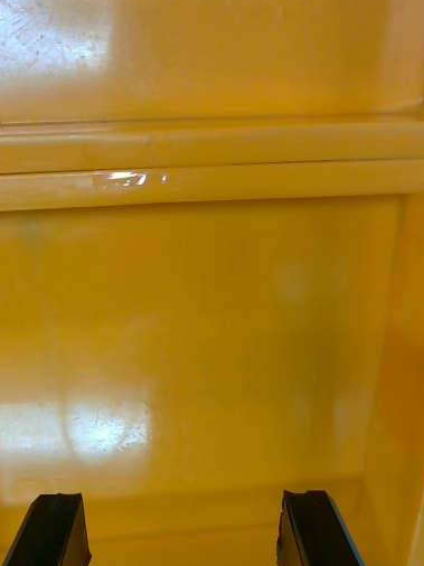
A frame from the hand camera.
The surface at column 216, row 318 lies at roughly 28 centimeters from the camera.
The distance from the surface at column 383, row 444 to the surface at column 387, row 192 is 20 centimeters.
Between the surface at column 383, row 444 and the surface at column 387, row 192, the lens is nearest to the surface at column 387, row 192.
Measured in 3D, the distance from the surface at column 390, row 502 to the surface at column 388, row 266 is 17 centimeters.
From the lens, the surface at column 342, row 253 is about 28 centimeters away.
